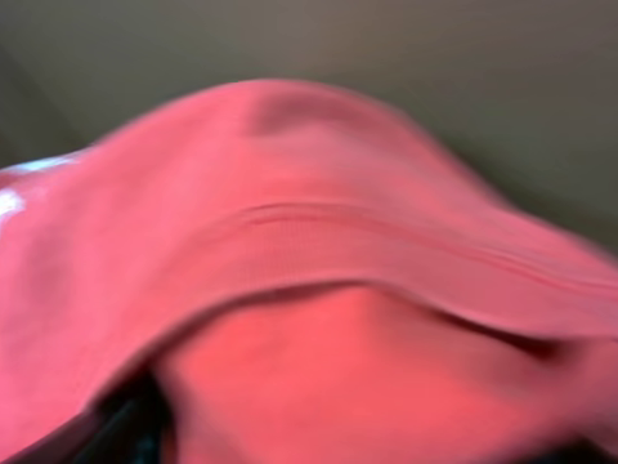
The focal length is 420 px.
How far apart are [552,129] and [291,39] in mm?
127

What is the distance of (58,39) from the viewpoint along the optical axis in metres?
0.292

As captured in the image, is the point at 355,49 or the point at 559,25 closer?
the point at 559,25

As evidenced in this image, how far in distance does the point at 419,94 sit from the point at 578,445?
0.548 ft

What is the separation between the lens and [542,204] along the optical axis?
0.215 meters

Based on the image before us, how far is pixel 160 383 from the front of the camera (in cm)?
9.0

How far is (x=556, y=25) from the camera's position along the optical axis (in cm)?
14.4

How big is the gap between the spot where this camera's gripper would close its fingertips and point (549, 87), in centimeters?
14.8

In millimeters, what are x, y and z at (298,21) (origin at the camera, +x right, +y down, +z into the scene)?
(-5, -97, 192)

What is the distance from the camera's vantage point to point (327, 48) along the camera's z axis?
0.197 metres

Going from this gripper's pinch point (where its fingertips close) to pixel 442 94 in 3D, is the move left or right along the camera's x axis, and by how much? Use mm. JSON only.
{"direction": "right", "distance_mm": 59}

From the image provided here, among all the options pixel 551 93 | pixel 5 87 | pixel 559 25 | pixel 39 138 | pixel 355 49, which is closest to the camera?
pixel 559 25

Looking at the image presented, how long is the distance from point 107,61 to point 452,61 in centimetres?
23.3

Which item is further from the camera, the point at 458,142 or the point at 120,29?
the point at 120,29

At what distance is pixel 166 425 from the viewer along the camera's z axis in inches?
3.58

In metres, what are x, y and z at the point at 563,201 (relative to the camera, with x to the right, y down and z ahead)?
(0.129, -0.015, 0.208)

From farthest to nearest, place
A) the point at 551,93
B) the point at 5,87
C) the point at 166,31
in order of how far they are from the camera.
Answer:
the point at 5,87, the point at 166,31, the point at 551,93

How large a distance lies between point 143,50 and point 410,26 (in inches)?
6.79

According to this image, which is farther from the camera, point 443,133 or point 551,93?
point 443,133

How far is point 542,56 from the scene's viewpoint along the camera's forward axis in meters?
0.155

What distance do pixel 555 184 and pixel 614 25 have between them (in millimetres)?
82

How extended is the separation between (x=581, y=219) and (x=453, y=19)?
126 mm

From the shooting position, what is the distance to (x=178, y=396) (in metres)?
0.089

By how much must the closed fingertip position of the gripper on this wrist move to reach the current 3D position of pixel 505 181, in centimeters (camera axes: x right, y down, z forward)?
(10.0, -6.1, 11.9)

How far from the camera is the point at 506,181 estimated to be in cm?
21.4

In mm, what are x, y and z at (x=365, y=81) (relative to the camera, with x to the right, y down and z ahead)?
(27, -73, 203)
